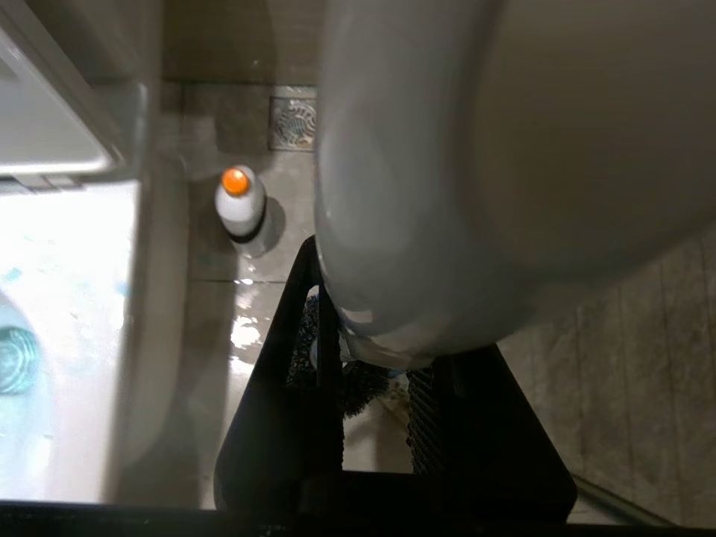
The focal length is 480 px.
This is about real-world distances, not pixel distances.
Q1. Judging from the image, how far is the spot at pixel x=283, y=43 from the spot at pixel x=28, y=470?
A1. It's about 25.7 inches.

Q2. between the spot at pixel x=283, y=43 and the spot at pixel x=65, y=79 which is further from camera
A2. the spot at pixel x=283, y=43

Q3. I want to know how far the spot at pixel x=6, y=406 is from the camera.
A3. 20.8 inches, roughly.

